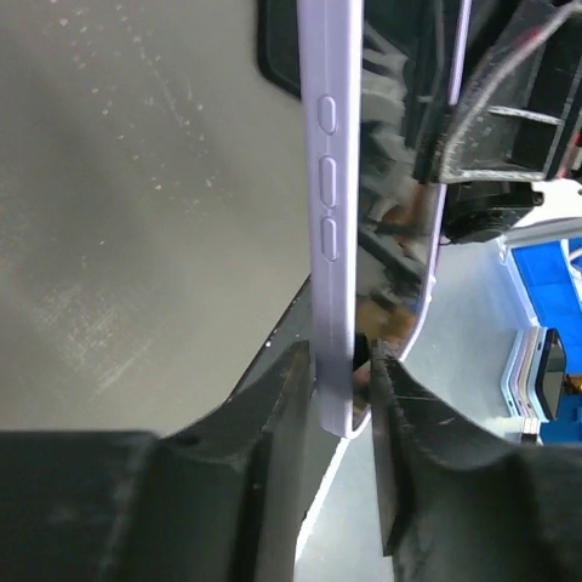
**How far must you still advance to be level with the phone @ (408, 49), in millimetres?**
59 mm.

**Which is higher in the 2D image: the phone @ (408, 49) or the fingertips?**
The phone @ (408, 49).

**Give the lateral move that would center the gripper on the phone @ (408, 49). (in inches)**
Right by 0.8 in.

